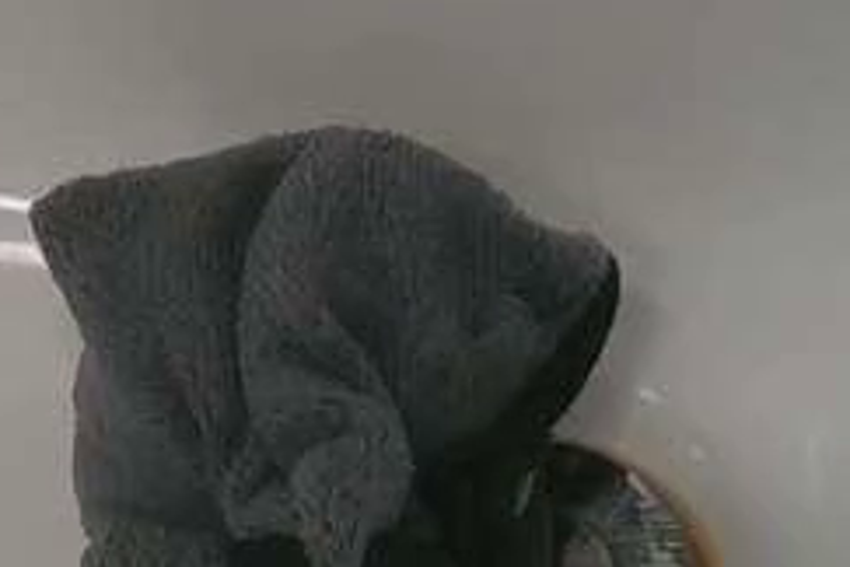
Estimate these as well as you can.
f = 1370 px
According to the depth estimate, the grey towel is 19.1 cm from the camera.
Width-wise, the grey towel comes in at 6.0 cm.
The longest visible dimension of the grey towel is 8.4 cm.
